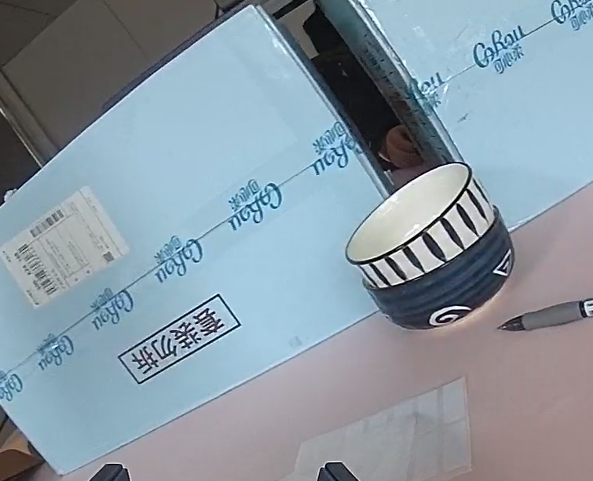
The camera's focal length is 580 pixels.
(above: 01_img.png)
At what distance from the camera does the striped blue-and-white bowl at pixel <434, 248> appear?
14.6 inches
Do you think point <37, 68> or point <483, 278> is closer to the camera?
point <483, 278>
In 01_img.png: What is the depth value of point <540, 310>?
13.1 inches
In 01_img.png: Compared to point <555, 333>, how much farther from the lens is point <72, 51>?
150.0 inches
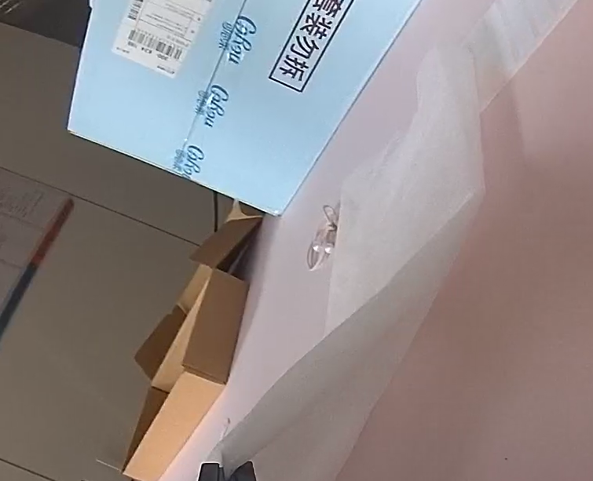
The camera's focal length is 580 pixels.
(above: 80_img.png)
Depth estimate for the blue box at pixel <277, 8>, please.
20.7 inches
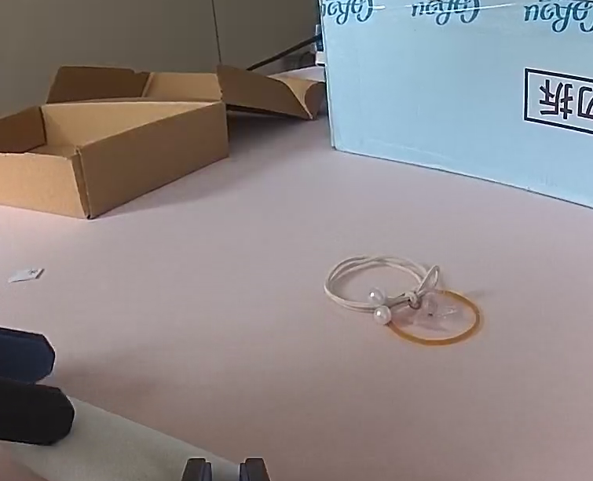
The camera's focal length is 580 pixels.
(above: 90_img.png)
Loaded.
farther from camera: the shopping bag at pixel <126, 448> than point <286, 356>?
no
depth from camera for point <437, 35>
16.0 inches
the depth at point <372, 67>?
17.8 inches
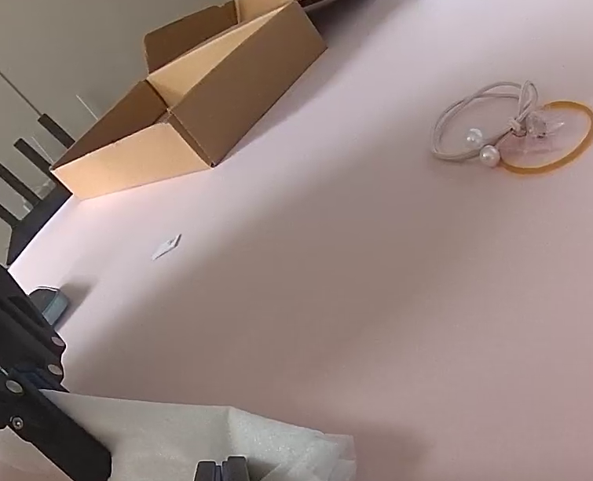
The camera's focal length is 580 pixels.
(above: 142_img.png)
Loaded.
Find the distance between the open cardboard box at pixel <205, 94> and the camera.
15.9 inches
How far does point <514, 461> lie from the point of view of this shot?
4.8 inches
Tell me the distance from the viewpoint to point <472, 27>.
13.1 inches
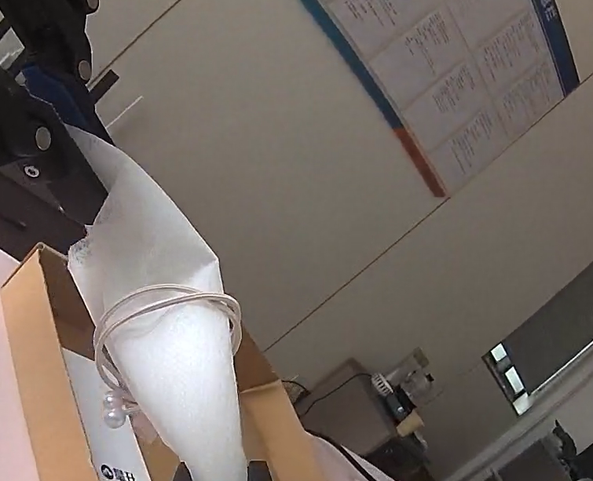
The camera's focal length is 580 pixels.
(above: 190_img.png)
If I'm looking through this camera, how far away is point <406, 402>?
94.4 inches
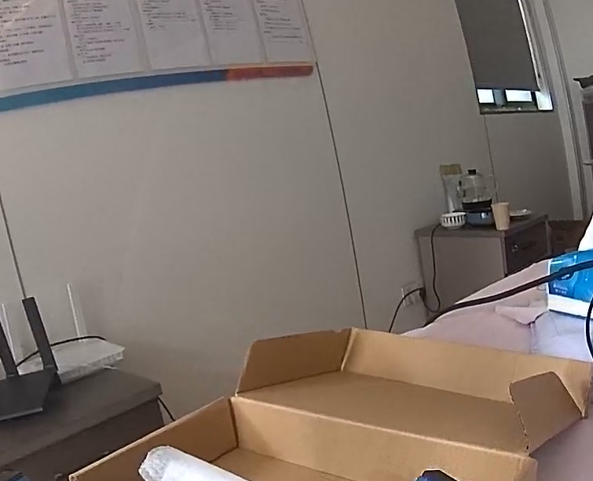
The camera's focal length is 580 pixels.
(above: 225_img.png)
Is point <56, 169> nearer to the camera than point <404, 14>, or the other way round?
point <56, 169>
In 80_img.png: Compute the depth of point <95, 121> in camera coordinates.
25.4 inches
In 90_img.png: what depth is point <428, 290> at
10.8 inches
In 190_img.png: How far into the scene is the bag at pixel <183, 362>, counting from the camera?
5.4 inches
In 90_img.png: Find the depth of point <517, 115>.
15.3 inches
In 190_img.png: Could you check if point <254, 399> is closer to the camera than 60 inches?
yes
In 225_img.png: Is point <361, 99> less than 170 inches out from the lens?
yes
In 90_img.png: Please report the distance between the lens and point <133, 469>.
5.6 inches
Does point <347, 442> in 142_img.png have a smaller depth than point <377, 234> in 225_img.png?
yes
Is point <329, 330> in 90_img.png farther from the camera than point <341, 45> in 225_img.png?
no
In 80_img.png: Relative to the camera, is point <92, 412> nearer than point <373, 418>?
no
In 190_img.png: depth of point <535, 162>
88.7 inches
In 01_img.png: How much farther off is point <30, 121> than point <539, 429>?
154.2 inches
